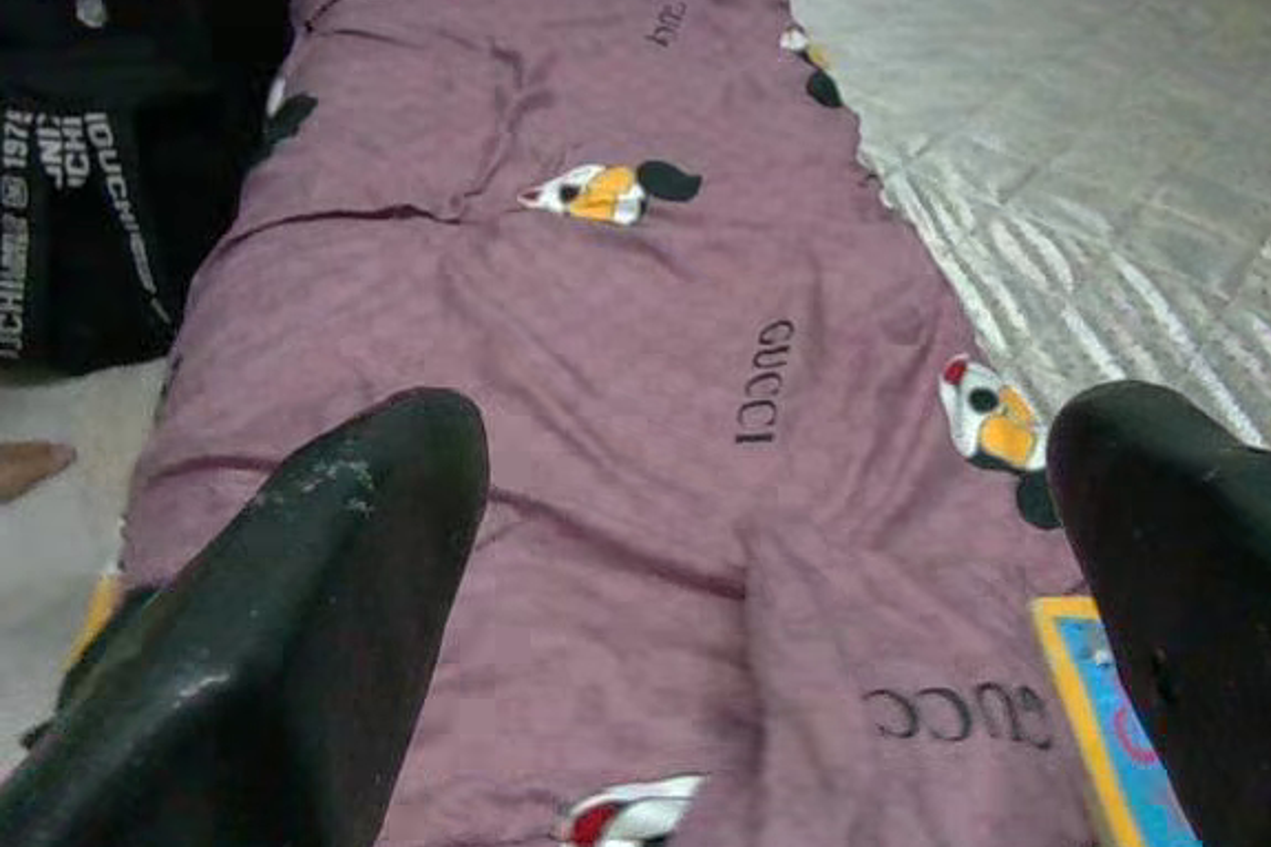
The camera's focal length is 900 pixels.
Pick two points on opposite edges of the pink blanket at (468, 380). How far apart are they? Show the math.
Actual size ≈ 48.5 cm
Opposite edges: (171, 380), (1000, 380)
Apparent size = 1000 - 171 = 829 px
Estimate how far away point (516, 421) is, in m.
0.47
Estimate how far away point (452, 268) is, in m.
0.57
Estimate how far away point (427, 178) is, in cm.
65.0
